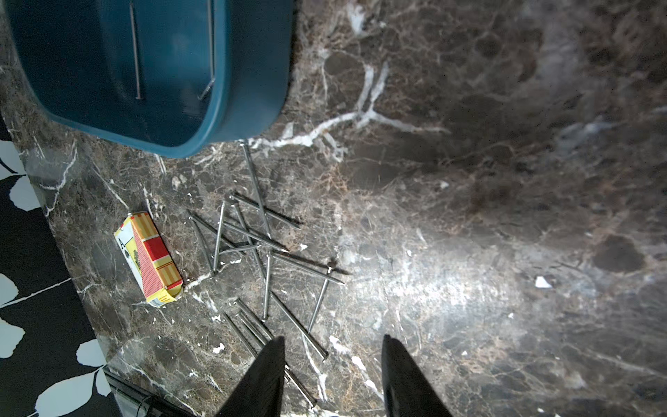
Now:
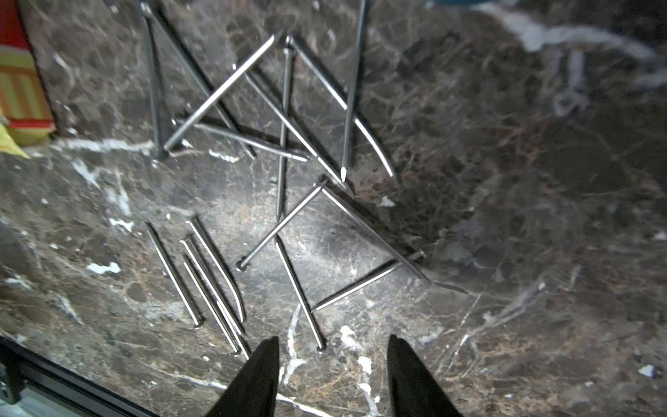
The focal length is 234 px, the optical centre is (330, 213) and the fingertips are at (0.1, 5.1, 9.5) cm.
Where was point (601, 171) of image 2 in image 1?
[380, 172]
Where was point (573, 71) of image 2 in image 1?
[330, 141]
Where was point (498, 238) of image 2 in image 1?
[363, 236]
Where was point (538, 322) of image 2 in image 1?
[430, 279]
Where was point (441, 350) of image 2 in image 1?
[391, 330]
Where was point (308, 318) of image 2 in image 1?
[309, 339]
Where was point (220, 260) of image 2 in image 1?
[257, 319]
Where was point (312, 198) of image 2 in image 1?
[273, 262]
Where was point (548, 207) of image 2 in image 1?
[373, 205]
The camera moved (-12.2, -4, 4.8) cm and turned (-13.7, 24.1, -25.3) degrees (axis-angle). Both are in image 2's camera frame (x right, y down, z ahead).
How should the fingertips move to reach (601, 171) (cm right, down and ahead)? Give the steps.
In image 1: (380, 172)
Lens distortion: small
With the camera's turn undone = (380, 172) rotated by (13.7, -24.1, 25.3) degrees = (309, 118)
Disparity in x = 309 - 601 = -292 px
Pixels from centre = 309 - 330 = -21 px
Depth = (focal length × move right - pixels from centre × move ahead) / disparity = (234 × (-12.2) - (-21) × 4.8) / (-292) = (-2854.8 - (-100.8)) / (-292) = -2754 / (-292) = 9.4 cm
Right of the camera = (x - centre x) × depth / focal length = (601 - 330) × 9.4 / 234 = 10.9 cm
Down from the camera = (y - centre y) × depth / focal length = (171 - 213) × 9.4 / 234 = -1.7 cm
Offset = (right, down, depth) - fingertips = (10.9, -1.7, 9.4) - (0.1, 5.1, 9.5) = (10.8, -6.8, -0.1) cm
Would closing now pinch that exact spot? no
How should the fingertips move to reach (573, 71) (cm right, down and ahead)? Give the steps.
In image 1: (330, 141)
Lens distortion: small
With the camera's turn undone = (330, 141) rotated by (13.7, -24.1, 25.3) degrees = (275, 52)
Disparity in x = 275 - 573 = -298 px
Pixels from centre = 275 - 330 = -55 px
Depth = (focal length × move right - pixels from centre × move ahead) / disparity = (234 × (-12.2) - (-55) × 4.8) / (-298) = (-2854.8 - (-264)) / (-298) = -2590.8 / (-298) = 8.7 cm
Right of the camera ≈ 9.1 cm
Down from the camera ≈ -5.0 cm
Offset = (right, down, depth) - fingertips = (9.1, -5.0, 8.7) - (0.1, 5.1, 9.5) = (9.0, -10.1, -0.8) cm
Would closing now pinch that exact spot? no
